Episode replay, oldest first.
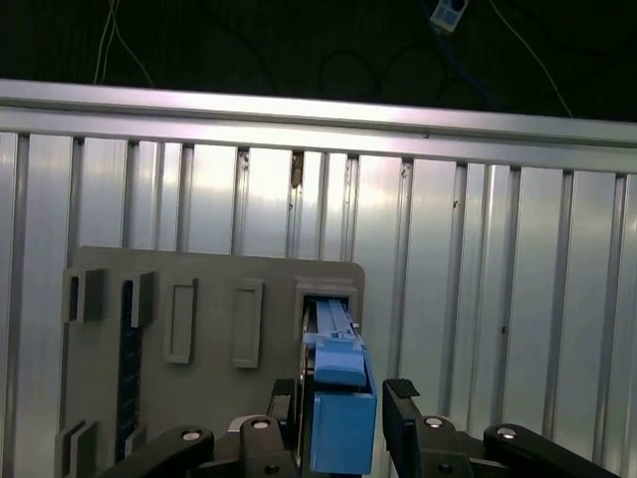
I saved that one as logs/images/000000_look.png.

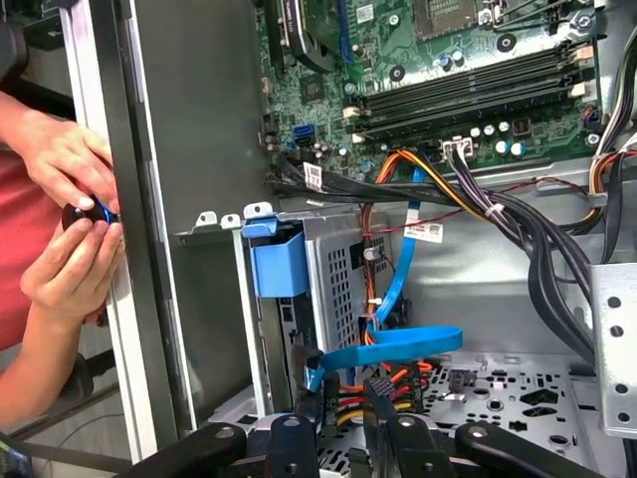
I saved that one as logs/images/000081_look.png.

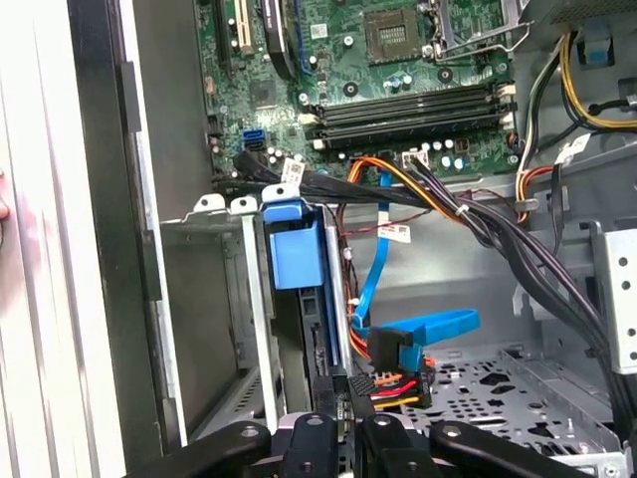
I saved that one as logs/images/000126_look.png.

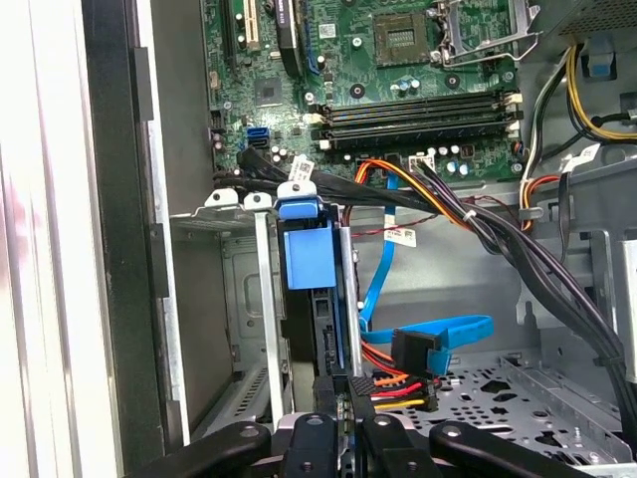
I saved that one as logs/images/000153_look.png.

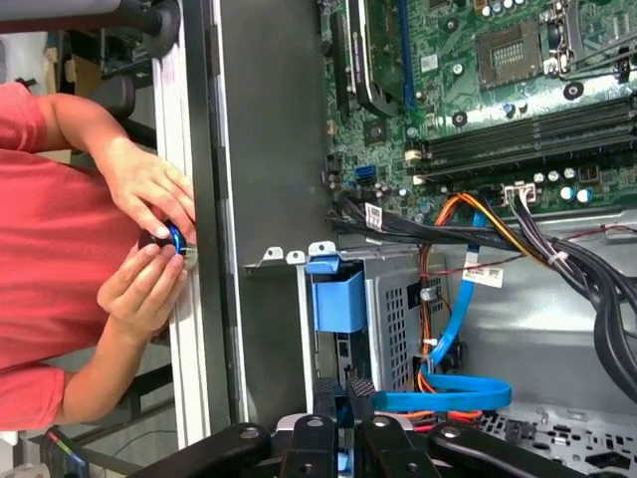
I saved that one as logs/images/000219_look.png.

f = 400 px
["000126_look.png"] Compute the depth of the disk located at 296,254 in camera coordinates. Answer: Roughly 18.1 cm
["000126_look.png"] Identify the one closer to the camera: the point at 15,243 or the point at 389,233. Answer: The point at 389,233
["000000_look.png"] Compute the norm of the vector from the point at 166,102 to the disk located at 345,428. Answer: Roughly 25.3 cm
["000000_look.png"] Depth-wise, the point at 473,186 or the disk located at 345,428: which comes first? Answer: The disk located at 345,428
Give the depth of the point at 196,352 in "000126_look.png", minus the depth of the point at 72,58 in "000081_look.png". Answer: -24.3 cm
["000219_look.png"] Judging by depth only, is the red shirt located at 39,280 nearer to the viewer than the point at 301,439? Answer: No
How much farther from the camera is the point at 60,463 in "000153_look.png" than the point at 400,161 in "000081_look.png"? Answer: 7.2 cm
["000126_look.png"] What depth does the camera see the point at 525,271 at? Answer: Roughly 21.2 cm
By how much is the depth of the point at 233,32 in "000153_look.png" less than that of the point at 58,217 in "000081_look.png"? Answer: 33.6 cm
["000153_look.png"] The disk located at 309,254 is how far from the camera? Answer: Roughly 17.6 cm
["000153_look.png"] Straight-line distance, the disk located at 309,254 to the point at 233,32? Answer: Roughly 23.1 cm
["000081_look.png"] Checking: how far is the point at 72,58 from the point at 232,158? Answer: Roughly 35.5 cm
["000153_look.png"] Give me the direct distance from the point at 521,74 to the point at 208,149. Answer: Roughly 25.7 cm
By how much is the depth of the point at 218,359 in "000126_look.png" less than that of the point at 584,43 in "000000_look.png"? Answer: 84.4 cm
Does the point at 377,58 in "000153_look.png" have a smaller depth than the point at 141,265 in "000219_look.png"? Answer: Yes
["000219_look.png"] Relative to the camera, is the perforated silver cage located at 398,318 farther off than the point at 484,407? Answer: Yes
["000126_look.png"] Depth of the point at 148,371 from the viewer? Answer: Roughly 17.2 cm
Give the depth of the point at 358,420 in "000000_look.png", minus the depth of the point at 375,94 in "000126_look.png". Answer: -18.6 cm
